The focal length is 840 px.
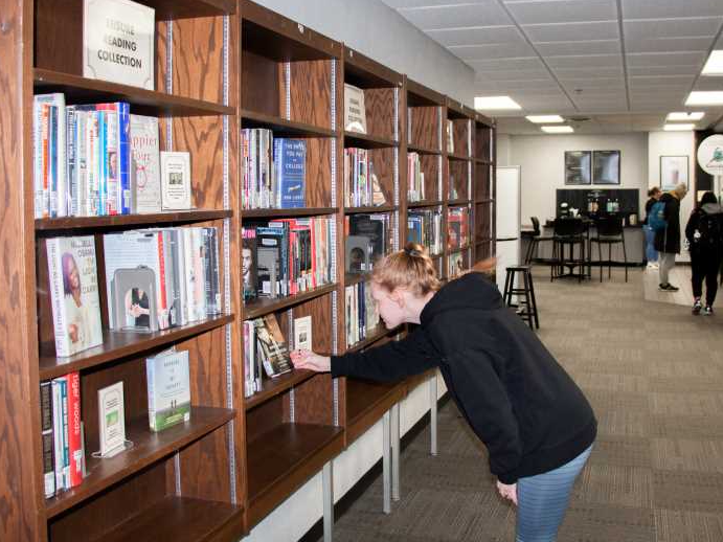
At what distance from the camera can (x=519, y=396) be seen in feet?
8.03

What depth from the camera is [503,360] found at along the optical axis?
241 cm

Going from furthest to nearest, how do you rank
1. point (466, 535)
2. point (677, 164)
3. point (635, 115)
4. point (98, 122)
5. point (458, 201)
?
point (677, 164)
point (635, 115)
point (458, 201)
point (466, 535)
point (98, 122)

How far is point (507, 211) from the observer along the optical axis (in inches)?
401

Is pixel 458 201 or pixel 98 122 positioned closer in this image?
pixel 98 122

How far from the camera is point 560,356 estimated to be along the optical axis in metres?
8.03

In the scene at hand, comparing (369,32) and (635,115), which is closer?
(369,32)

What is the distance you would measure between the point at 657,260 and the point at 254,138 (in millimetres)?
15329

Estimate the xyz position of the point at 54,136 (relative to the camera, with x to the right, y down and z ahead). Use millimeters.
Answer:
(-676, -296, 1850)

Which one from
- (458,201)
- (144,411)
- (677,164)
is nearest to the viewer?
(144,411)

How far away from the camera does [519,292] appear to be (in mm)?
9769

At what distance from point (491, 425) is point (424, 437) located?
132 inches

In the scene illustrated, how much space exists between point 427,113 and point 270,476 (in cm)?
293

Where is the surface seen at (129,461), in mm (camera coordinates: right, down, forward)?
(-594, 488, 2149)

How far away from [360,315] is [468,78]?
4.00 metres

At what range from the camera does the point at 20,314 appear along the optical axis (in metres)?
1.74

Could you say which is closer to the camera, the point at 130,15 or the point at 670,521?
the point at 130,15

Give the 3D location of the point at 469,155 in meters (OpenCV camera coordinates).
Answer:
(0.79, -0.84, 6.13)

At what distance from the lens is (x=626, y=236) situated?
56.2ft

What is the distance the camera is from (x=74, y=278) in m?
2.02

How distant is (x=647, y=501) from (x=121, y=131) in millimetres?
3439

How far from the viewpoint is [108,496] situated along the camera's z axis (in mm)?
2529

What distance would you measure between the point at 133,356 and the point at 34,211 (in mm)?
946
